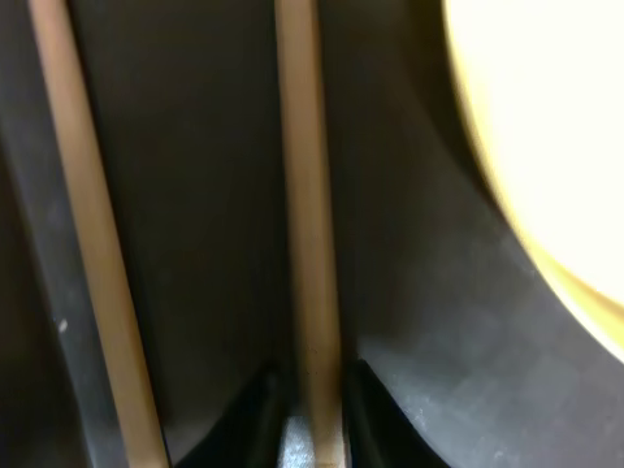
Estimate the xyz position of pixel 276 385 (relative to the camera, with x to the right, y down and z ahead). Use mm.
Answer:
(-7, 31, 87)

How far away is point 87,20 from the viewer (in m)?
0.085

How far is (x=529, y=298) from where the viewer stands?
3.91 inches

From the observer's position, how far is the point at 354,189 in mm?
93

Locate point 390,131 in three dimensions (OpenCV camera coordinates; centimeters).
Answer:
(1.7, -2.2, 9.2)

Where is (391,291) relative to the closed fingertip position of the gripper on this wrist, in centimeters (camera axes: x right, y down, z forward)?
(2.0, -2.1, 0.2)

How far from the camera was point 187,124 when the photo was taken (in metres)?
0.089

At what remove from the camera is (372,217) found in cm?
9.4

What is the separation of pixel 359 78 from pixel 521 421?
90mm

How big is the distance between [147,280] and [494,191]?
0.079m

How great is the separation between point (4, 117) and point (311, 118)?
6.3 cm

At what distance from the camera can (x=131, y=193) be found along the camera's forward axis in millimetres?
90

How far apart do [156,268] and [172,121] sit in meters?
0.032

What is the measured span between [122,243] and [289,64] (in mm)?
52

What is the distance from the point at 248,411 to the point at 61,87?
0.239 feet

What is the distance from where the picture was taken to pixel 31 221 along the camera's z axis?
8.8 centimetres

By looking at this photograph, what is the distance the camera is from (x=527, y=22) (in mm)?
85

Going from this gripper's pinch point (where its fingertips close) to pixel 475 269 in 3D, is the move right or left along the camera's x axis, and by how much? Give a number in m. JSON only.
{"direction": "right", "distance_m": 0.039}

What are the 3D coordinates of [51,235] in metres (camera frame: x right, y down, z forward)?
(-0.056, 0.000, 0.089)

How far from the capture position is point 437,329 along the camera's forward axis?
0.099m

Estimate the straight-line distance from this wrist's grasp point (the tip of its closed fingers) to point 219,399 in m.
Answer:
0.020
